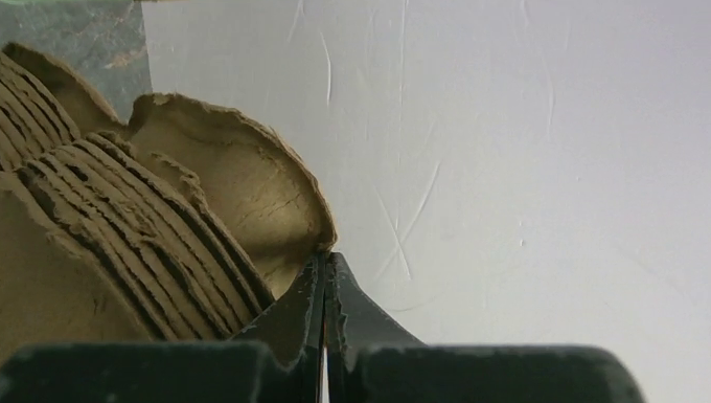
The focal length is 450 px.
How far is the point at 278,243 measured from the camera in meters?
0.149

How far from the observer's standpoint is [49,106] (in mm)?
158

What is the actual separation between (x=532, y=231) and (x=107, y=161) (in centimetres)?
43.2

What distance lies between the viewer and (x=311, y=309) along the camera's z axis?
0.306ft

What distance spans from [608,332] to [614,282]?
0.204ft

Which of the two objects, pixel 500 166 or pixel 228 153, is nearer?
pixel 228 153

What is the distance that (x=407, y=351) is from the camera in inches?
1.33

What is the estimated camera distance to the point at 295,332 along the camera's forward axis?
81mm

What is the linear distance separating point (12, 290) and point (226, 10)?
0.371m

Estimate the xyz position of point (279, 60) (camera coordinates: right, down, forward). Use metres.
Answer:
(-0.075, -0.138, 0.440)

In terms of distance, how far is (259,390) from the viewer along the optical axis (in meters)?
0.034

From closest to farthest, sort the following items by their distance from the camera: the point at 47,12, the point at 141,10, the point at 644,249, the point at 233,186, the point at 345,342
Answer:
the point at 345,342
the point at 233,186
the point at 47,12
the point at 141,10
the point at 644,249

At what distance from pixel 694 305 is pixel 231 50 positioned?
1.794 feet

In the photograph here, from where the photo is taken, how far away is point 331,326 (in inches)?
3.43

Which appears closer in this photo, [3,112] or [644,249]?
[3,112]

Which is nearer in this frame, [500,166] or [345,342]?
[345,342]

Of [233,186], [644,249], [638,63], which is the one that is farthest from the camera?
[644,249]

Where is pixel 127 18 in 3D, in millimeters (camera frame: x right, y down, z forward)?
(-192, -154, 369)

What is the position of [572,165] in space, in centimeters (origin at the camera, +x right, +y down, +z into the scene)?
(21.2, -3.5, 45.6)

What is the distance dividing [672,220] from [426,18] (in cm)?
31.7

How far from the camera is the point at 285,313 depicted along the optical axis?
91 millimetres

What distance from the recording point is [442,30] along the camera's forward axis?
16.74 inches

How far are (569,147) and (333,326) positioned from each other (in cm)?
42.8
